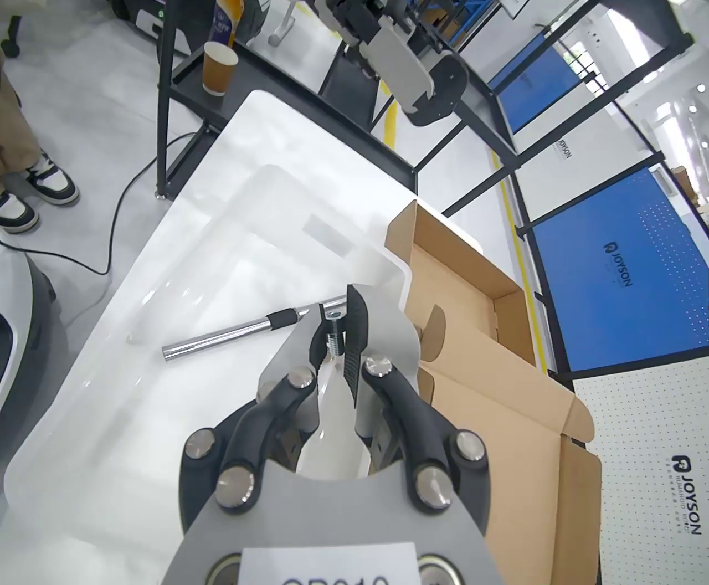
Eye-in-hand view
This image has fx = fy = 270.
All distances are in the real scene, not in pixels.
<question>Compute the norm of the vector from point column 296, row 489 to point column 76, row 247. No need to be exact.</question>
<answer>Estimated: 1063 mm.</answer>
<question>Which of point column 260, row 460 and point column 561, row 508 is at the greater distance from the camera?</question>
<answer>Point column 561, row 508 is further.</answer>
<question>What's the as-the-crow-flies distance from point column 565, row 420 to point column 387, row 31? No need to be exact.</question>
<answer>My estimate is 498 mm.</answer>
